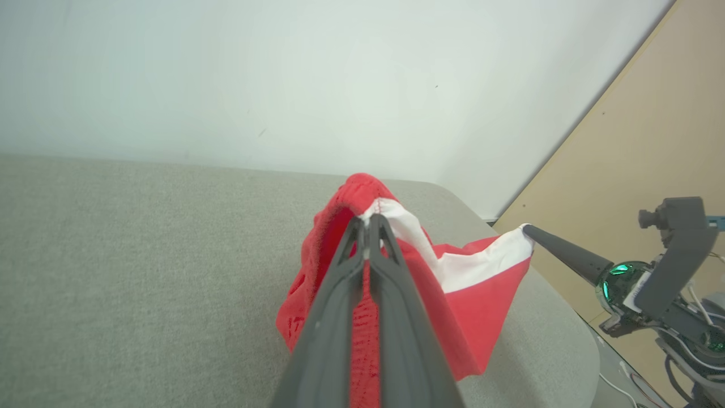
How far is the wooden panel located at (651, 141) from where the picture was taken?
Depth: 39.3 in.
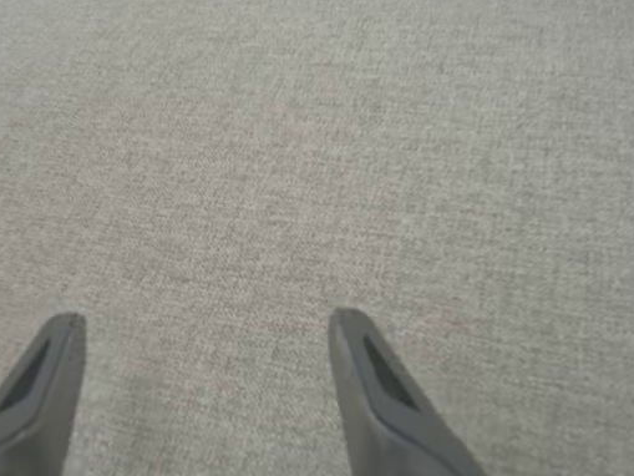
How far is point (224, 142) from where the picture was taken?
Depth: 6.7 in.
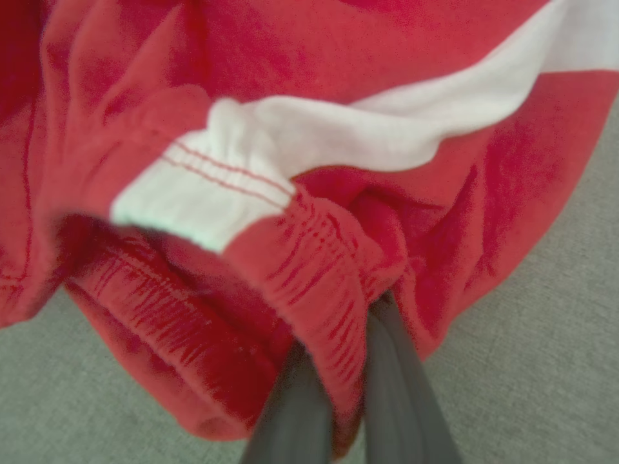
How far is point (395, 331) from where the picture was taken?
Depth: 2.8 in.
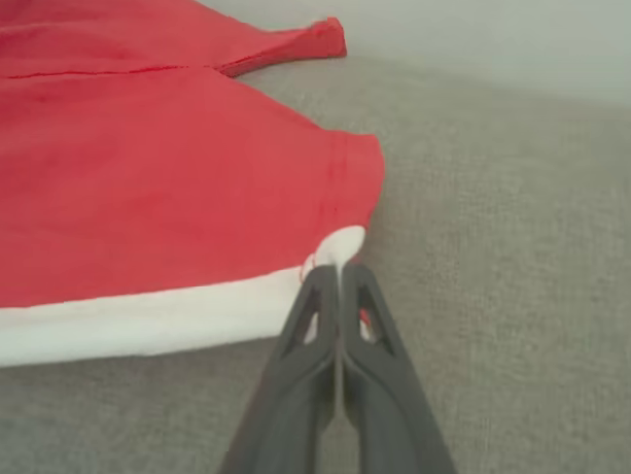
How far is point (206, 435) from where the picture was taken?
Depth: 6.8 in.
